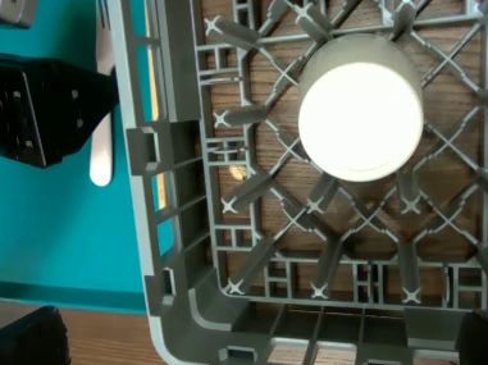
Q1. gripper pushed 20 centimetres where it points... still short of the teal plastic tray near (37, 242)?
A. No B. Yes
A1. B.

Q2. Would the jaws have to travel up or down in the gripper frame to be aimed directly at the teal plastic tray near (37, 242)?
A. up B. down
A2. B.

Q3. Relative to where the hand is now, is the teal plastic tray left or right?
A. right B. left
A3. B.

